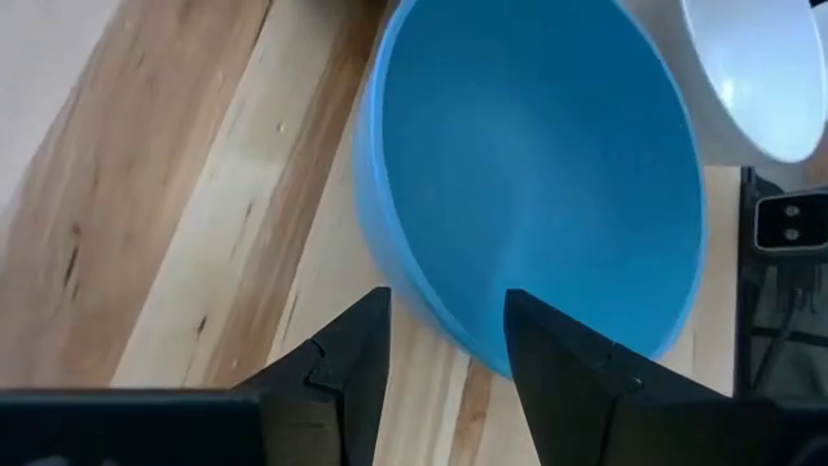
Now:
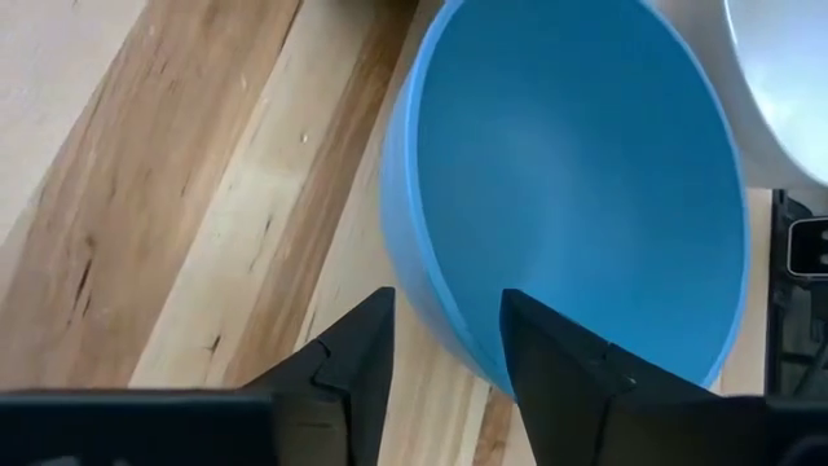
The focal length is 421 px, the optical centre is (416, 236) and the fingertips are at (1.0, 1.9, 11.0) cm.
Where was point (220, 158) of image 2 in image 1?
[200, 148]
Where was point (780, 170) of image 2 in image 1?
[737, 148]
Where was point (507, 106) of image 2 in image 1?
[477, 94]
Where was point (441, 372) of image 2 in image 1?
[422, 350]
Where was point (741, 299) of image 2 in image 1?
[697, 275]
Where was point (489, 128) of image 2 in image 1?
[460, 115]
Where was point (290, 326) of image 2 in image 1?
[273, 309]
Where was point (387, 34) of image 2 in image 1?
[359, 26]
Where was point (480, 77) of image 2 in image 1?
[449, 65]
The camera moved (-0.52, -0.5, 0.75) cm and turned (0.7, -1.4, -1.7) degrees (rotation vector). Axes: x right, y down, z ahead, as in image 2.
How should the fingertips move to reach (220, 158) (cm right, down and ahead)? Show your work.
Match in image 1: (200, 148)
Lens distortion: small
With the camera's turn undone = (200, 148) rotated by (-0.7, 1.4, 1.7) degrees = (216, 148)
Parallax in y = 148 - 158 = -10 px
Pixels from centre = 148 - 236 = -88 px
Depth = (focal length * move down - pixels from centre * move ahead) / parallax = (421 * (-0.5) - (-88) * 0.75) / (-10) = (-210.5 - (-66)) / (-10) = -144.5 / (-10) = 14.4 cm
Right of the camera = (x - centre x) * depth / focal length = (220 - 416) * 14.4 / 421 = -6.7 cm
Down from the camera = (y - centre y) * depth / focal length = (158 - 236) * 14.4 / 421 = -2.7 cm
Offset = (right, down, depth) - fingertips = (-6.7, -2.7, 14.4) - (1.0, 1.9, 11.0) = (-7.7, -4.6, 3.4) cm
If I closed now, would that point be between the fingertips? no
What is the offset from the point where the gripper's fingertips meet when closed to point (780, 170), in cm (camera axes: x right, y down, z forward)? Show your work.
Match in image 1: (737, 148)
Lens distortion: small
With the camera's turn undone = (737, 148) rotated by (-0.7, 1.4, 1.7) degrees = (755, 162)
Parallax in x = 755 - 780 = -25 px
Pixels from centre = 755 - 416 = 339 px
Depth = (focal length * move right - pixels from centre * move ahead) / parallax = (421 * (-0.52) - 339 * 0.75) / (-25) = (-218.92 - 254.25) / (-25) = -473.17 / (-25) = 18.9 cm
Right of the camera ~ 16.6 cm
Down from the camera ~ -3.0 cm
Offset = (right, down, depth) - fingertips = (16.6, -3.0, 18.9) - (1.0, 1.9, 11.0) = (15.6, -4.9, 7.9) cm
If I closed now, would that point be between the fingertips? no
